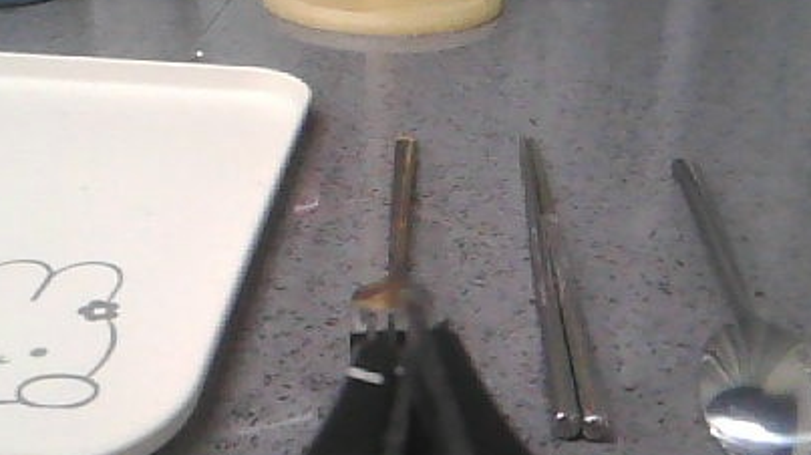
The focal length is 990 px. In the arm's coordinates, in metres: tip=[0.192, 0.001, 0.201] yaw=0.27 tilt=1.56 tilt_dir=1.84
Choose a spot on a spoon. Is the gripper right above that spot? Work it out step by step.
Spoon: at (753, 355)
Going straight down, the gripper lands: below the image
Error right in the image ~ 0.099 m
Error up in the image ~ 0.144 m
Image right, in the arm's axes = (cos(yaw), sin(yaw)) = (cos(0.27), sin(0.27)) = (0.964, 0.267)
Image up, in the arm's axes = (-sin(yaw), cos(yaw)) = (-0.267, 0.964)
Move = error right * image right + error up * image up = 0.099 * (0.964, 0.267) + 0.144 * (-0.267, 0.964) = (0.057, 0.165) m
Target = tip + move = (0.192, 0.001) + (0.057, 0.165) = (0.249, 0.166) m
Length of the move = sqrt(0.057**2 + 0.165**2) = 0.175 m
Lined up (within 0.02 m)? 0.175 >= 0.02, so no
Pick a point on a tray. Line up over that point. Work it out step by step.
Tray: at (1, 204)
Going straight down, the gripper lands: below the image
Error right in the image ~ -0.143 m
Error up in the image ~ 0.223 m
Image right, in the arm's axes = (cos(yaw), sin(yaw)) = (cos(0.27), sin(0.27)) = (0.964, 0.267)
Image up, in the arm's axes = (-sin(yaw), cos(yaw)) = (-0.267, 0.964)
Move = error right * image right + error up * image up = -0.143 * (0.964, 0.267) + 0.223 * (-0.267, 0.964) = (-0.197, 0.177) m
Target = tip + move = (0.192, 0.001) + (-0.197, 0.177) = (-0.005, 0.178) m
Length of the move = sqrt((-0.197)**2 + 0.177**2) = 0.265 m
Lined up before moving (within 0.02 m)? 0.265 >= 0.02, so no
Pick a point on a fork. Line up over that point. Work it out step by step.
Fork: at (397, 230)
Going straight down, the gripper lands: below the image
Error right in the image ~ -0.002 m
Error up in the image ~ 0.213 m
Image right, in the arm's axes = (cos(yaw), sin(yaw)) = (cos(0.27), sin(0.27)) = (0.964, 0.267)
Image up, in the arm's axes = (-sin(yaw), cos(yaw)) = (-0.267, 0.964)
Move = error right * image right + error up * image up = -0.002 * (0.964, 0.267) + 0.213 * (-0.267, 0.964) = (-0.059, 0.205) m
Target = tip + move = (0.192, 0.001) + (-0.059, 0.205) = (0.133, 0.206) m
Length of the move = sqrt((-0.059)**2 + 0.205**2) = 0.213 m
Lined up before moving (within 0.02 m)? 0.213 >= 0.02, so no
